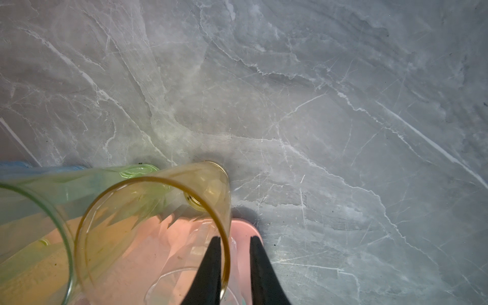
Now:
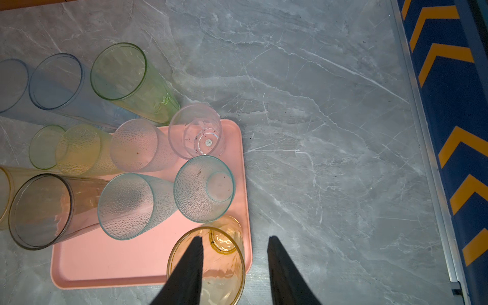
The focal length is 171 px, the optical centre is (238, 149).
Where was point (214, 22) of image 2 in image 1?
[227, 21]
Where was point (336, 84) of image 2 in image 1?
[420, 174]
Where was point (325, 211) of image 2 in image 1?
out of view
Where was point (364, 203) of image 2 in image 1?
out of view
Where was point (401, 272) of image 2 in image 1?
out of view
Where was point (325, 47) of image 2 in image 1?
[417, 106]
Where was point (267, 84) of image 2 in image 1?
[310, 161]
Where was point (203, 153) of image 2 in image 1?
hidden
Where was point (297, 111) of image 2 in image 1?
[351, 211]
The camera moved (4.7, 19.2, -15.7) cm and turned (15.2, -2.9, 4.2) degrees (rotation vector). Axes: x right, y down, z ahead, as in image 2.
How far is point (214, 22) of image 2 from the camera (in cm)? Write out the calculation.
In image 1: (227, 21)
Lens distortion: small, but non-square pixels can throw off triangulation
Depth by eye: about 40.5 cm
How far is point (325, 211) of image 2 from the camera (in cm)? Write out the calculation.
In image 1: out of view, so can't triangulate
Depth by eye: about 30.9 cm
